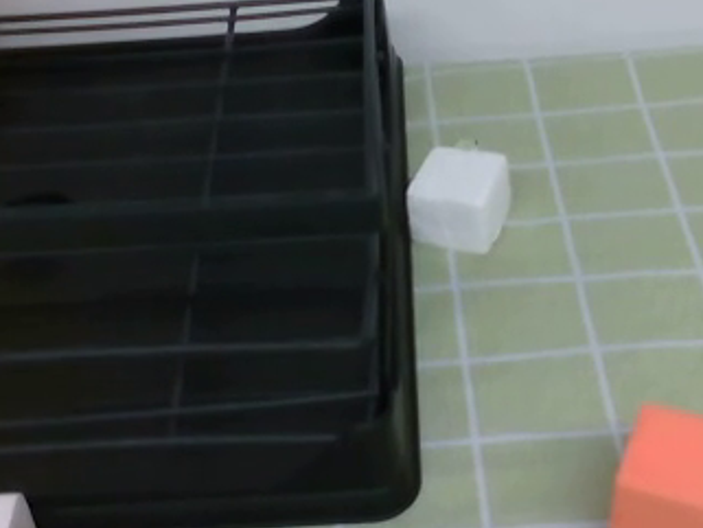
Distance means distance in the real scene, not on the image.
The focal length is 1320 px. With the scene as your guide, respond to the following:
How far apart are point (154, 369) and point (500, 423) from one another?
12.2 centimetres

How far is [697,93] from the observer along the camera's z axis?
24.24 inches

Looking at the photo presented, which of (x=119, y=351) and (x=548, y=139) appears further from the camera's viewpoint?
(x=548, y=139)

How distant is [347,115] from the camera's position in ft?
1.861

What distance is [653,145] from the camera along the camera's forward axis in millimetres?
584

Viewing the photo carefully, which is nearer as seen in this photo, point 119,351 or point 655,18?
point 119,351

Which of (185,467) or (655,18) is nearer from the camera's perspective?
(185,467)

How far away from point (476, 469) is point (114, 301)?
0.150 m

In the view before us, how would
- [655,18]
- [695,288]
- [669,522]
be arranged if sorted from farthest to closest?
[655,18] → [695,288] → [669,522]

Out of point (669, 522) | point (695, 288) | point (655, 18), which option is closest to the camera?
point (669, 522)

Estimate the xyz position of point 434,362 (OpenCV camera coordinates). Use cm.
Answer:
(3.1, 3.6, 48.5)

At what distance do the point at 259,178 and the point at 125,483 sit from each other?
0.150 metres

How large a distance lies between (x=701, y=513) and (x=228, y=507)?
0.484 feet

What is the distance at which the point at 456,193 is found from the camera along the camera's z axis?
51.6cm

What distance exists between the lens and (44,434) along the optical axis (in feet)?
1.404

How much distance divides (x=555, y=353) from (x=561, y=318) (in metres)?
0.020

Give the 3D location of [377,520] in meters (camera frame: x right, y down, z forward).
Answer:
(0.009, 0.083, 0.430)

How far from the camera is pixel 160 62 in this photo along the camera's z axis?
616mm

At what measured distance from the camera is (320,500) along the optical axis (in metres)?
0.424

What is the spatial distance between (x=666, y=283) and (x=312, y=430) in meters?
0.173

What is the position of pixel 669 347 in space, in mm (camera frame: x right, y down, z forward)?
(117, 31, 486)

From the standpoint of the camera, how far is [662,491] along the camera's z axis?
1.251 feet

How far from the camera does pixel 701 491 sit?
0.379 meters
